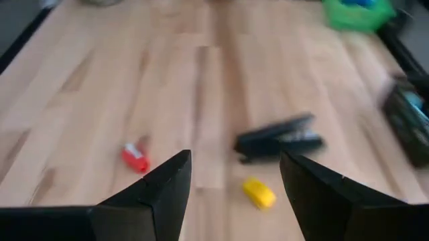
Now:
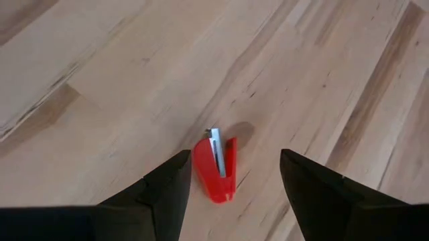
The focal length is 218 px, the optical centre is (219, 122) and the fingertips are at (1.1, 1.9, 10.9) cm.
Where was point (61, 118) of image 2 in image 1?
[54, 182]
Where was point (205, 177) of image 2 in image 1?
[129, 164]
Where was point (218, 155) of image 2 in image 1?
[133, 153]
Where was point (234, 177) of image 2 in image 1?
[147, 160]
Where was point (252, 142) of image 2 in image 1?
[150, 142]
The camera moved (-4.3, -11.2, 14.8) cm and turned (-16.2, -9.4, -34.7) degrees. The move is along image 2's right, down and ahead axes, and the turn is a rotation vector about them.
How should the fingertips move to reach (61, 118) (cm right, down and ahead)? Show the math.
In image 1: (54, 182)
Lens distortion: small
With the camera's turn undone = (54, 182) rotated by (16.2, 9.4, 34.7) degrees = (113, 34)
Shift in y = 34 - 118 = -84 px
Pixels from centre = 34 - 122 = -88 px
Depth = (focal length * move down - pixels from centre * move ahead) / shift = (218 * (-11.2) - (-88) * 14.8) / (-84) = (-2441.6 - (-1302.4)) / (-84) = -1139.2 / (-84) = 13.6 cm
Right of the camera: about -10.0 cm
Down from the camera: about -0.2 cm
Offset = (right, down, depth) - fingertips = (-10.0, -0.2, 13.6) - (1.1, 1.9, 10.9) = (-11.1, -2.1, 2.7) cm
Between the fingers? no
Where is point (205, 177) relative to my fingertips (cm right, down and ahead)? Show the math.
In image 1: (129, 164)
Lens distortion: small
With the camera's turn undone = (129, 164) rotated by (16.2, 9.4, 34.7) degrees = (176, 59)
Shift in y = 59 - 177 = -118 px
Pixels from centre = 59 - 122 = -63 px
Depth = (focal length * move down - pixels from centre * move ahead) / shift = (218 * (-11.2) - (-63) * 14.8) / (-118) = (-2441.6 - (-932.4)) / (-118) = -1509.2 / (-118) = 12.8 cm
Right of the camera = (x - centre x) * depth / focal length = (205 - 219) * 12.8 / 218 = -0.8 cm
Down from the camera = (y - centre y) * depth / focal length = (177 - 122) * 12.8 / 218 = 3.2 cm
Offset = (right, down, depth) - fingertips = (-0.8, 3.2, 12.8) - (1.1, 1.9, 10.9) = (-1.9, 1.3, 1.9) cm
Between the fingers? no
